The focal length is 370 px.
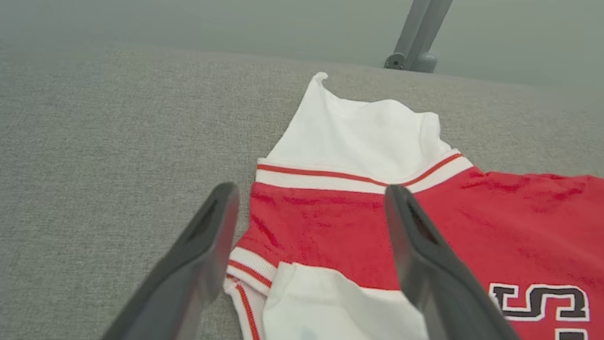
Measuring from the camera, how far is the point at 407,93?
360 millimetres

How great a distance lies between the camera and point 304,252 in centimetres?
20.7

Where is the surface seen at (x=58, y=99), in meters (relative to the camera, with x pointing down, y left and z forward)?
(-0.053, 0.183, 0.269)

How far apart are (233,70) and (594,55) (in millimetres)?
774

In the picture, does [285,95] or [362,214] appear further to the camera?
[285,95]

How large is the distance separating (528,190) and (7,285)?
33.0 centimetres

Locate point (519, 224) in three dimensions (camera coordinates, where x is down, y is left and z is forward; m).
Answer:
(0.037, -0.148, 0.247)

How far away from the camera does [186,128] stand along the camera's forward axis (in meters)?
0.267

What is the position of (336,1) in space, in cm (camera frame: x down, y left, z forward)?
(-28.2, -5.9, 60.9)

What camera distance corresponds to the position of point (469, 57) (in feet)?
2.336

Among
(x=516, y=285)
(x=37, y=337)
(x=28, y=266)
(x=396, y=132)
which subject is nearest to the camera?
(x=37, y=337)

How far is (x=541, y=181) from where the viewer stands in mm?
273

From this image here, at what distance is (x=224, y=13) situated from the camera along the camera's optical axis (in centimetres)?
60.6

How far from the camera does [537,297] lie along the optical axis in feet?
0.703

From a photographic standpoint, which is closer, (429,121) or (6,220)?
(6,220)

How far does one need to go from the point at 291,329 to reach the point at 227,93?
0.202 meters

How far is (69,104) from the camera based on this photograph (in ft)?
0.875

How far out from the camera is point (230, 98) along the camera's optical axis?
0.989 feet

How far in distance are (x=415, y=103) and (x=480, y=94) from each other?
0.311 ft

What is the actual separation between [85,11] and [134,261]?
56.4 cm

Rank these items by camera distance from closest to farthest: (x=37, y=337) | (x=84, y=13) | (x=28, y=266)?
(x=37, y=337)
(x=28, y=266)
(x=84, y=13)

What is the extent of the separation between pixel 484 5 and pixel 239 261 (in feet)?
2.175

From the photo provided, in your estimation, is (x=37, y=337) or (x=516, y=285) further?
(x=516, y=285)
